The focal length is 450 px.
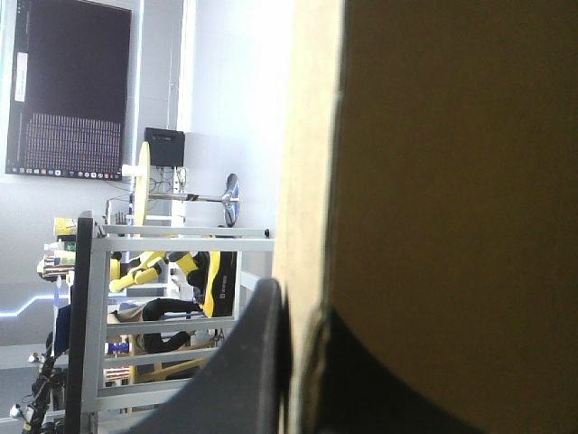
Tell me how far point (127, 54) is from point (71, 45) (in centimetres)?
51.8

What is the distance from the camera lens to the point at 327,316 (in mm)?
92

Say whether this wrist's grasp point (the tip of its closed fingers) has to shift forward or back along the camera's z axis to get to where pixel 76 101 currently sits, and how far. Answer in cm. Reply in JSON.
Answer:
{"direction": "forward", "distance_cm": 440.2}

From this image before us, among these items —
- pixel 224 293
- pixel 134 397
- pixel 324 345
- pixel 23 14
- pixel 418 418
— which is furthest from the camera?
pixel 23 14

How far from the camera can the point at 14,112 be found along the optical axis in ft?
14.21

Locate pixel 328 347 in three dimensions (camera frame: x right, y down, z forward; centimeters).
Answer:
(0.8, 2.8, 8.2)

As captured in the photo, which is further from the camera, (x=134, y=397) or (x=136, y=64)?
(x=136, y=64)

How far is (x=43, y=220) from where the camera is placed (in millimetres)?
4498

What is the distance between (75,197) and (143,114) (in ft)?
3.60

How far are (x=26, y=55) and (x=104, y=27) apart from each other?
774mm

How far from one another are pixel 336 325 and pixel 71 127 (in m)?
4.98

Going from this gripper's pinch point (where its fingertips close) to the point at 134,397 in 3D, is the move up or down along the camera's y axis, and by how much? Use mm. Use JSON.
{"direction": "down", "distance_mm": 800}

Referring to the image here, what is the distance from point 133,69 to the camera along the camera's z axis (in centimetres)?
468.9

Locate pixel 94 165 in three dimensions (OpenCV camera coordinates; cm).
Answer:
(-197.1, -29.9, 463.9)

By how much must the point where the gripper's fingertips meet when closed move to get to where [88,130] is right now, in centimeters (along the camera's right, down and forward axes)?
(-200.5, -68.7, 447.0)

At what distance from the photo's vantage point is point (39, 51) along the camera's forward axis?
4.35 meters

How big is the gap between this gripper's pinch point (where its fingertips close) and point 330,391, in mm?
52

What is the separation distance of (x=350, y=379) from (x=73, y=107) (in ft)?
16.44

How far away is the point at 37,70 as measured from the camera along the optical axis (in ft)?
14.33

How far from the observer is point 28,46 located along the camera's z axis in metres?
4.32

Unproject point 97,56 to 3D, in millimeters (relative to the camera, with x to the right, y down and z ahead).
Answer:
(-1900, -1397, 4549)

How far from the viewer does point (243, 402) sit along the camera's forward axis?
0.07 m

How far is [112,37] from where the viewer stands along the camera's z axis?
4.58 m

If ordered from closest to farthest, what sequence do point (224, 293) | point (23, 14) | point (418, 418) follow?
point (418, 418) < point (224, 293) < point (23, 14)

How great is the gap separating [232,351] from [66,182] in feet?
16.35

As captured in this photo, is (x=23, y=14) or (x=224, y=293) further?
(x=23, y=14)
